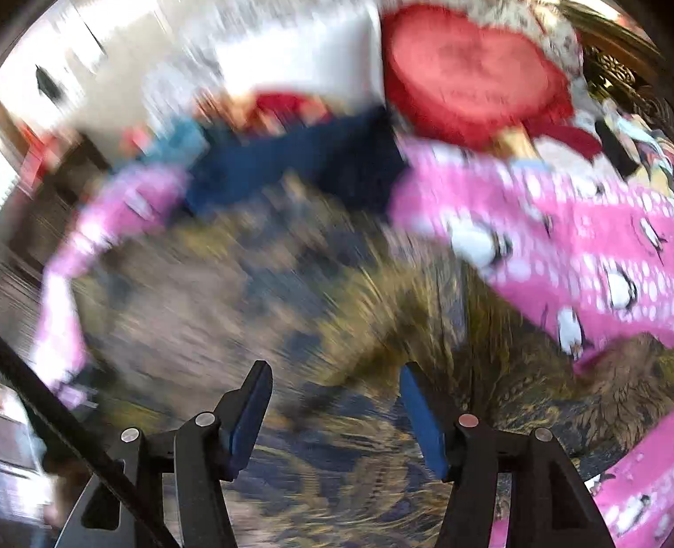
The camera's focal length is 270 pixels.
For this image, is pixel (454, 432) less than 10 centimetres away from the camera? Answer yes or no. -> yes
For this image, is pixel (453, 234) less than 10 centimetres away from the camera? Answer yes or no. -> no
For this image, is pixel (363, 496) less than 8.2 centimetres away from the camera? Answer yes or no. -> no
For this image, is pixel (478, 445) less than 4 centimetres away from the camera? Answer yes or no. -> no
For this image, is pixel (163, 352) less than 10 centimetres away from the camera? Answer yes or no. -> no
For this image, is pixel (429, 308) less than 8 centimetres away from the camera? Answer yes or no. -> no
